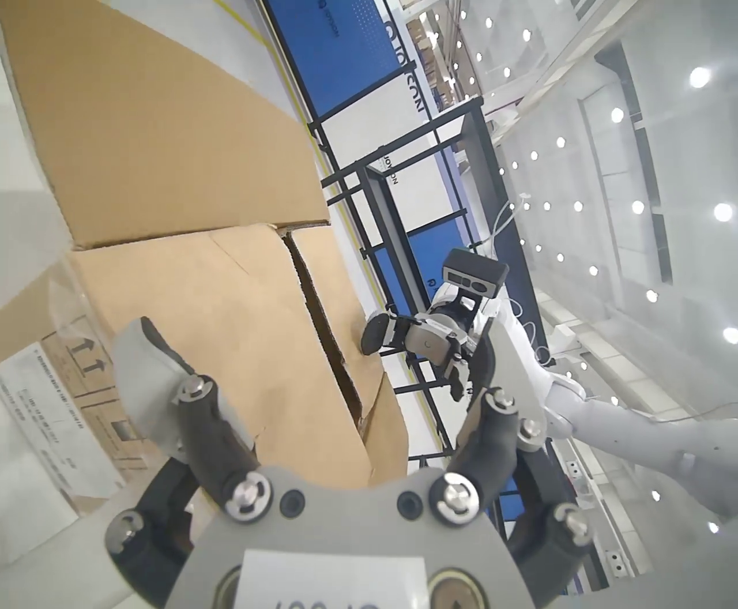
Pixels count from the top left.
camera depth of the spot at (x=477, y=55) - 404.8 centimeters
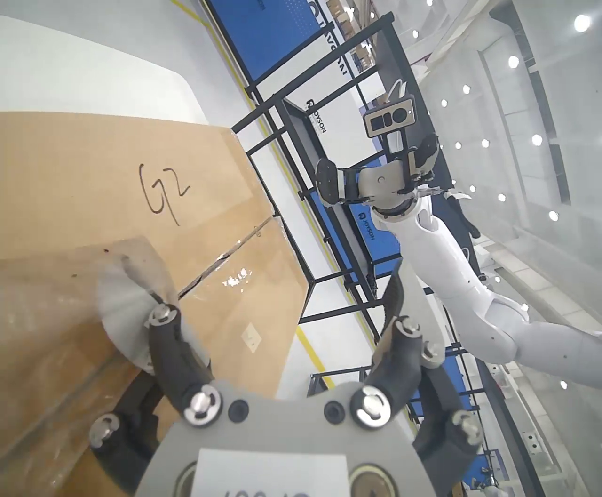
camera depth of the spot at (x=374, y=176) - 28.8 centimeters
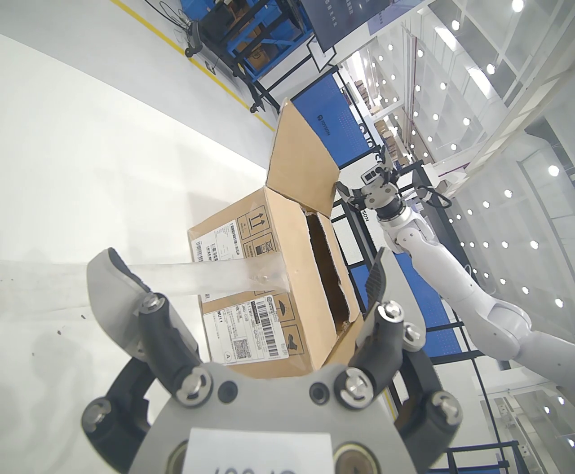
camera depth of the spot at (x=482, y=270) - 464.9 centimeters
